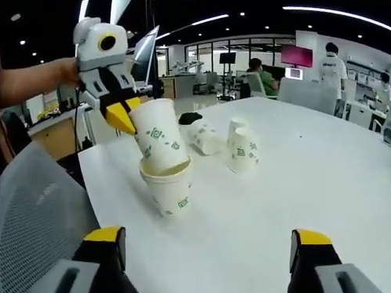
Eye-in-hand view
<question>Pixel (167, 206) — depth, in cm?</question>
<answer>22.9 cm.</answer>
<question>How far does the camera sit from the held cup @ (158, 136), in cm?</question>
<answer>19.1 cm.</answer>
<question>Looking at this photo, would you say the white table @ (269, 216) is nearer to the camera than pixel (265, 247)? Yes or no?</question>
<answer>No.</answer>
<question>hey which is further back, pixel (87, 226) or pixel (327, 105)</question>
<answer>Pixel (327, 105).</answer>
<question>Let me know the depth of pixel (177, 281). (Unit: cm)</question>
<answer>14.9 cm.</answer>
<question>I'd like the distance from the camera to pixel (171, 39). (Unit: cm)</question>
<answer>509.0 cm.</answer>
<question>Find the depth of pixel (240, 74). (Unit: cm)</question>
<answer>471.4 cm.</answer>
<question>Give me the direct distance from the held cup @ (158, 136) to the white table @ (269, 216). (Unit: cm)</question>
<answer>20.8 cm.</answer>
